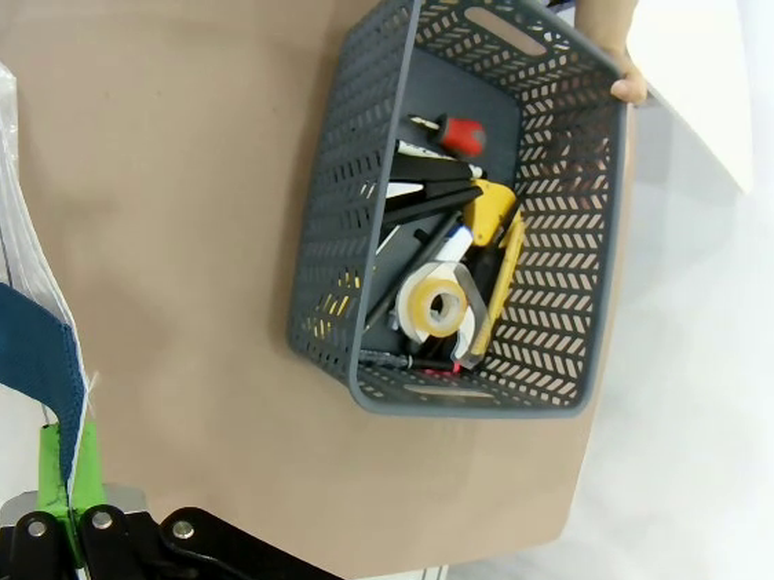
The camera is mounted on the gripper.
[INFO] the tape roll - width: 46 mm
